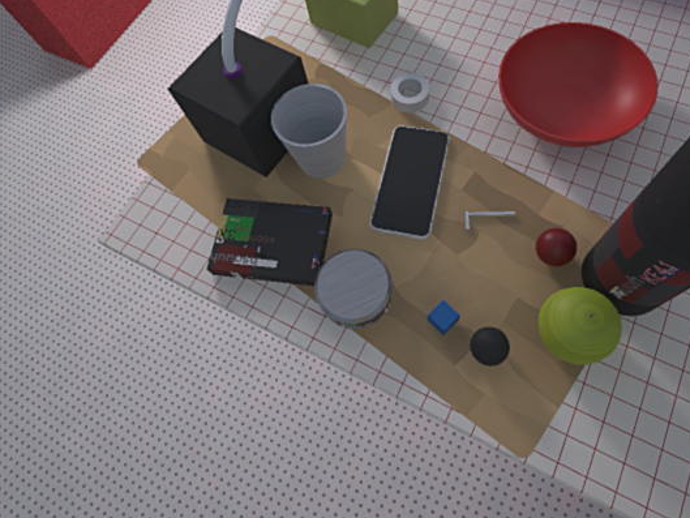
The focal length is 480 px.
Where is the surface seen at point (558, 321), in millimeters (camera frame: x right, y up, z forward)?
(203, -59, 451)

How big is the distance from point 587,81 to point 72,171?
4.606ft

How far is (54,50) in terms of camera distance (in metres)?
1.600

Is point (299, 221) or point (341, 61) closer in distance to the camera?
point (299, 221)

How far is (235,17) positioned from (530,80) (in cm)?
37.8

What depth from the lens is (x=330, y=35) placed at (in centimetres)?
70.2

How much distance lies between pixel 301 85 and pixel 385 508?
0.858 metres

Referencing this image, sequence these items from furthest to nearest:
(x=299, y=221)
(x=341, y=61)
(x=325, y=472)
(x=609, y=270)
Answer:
1. (x=325, y=472)
2. (x=341, y=61)
3. (x=299, y=221)
4. (x=609, y=270)

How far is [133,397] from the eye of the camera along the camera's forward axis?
117.6 centimetres

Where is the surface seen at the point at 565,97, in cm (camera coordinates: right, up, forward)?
(28.7, 21.1, 60.6)

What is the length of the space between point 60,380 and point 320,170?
0.997 metres

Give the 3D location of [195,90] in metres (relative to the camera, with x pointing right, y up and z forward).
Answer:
(-0.172, 0.194, 0.551)

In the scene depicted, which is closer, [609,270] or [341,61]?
[609,270]

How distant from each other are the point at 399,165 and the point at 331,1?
0.254 m

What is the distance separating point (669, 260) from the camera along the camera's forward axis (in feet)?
1.227

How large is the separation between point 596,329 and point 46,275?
136.6 cm

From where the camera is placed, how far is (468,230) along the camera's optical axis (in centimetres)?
56.1

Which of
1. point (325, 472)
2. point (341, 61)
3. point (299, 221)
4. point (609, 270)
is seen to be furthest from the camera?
point (325, 472)

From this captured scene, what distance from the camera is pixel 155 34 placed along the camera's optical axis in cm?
161.7

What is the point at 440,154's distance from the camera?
23.41 inches

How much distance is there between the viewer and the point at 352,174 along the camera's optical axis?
2.004ft

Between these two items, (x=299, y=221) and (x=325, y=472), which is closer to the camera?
(x=299, y=221)

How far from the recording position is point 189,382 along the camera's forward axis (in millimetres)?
1170
